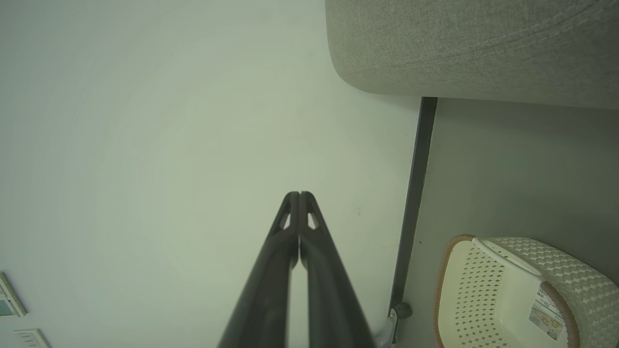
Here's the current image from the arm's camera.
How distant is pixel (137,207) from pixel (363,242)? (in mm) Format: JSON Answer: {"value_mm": 665}
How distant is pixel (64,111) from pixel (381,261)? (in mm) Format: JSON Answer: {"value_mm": 952}
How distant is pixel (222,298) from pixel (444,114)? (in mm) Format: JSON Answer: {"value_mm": 879}
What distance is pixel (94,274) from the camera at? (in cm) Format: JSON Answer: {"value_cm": 65.7}
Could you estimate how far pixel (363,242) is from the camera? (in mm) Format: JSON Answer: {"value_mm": 788}
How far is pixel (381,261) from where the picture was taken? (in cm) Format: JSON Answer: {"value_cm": 83.4}
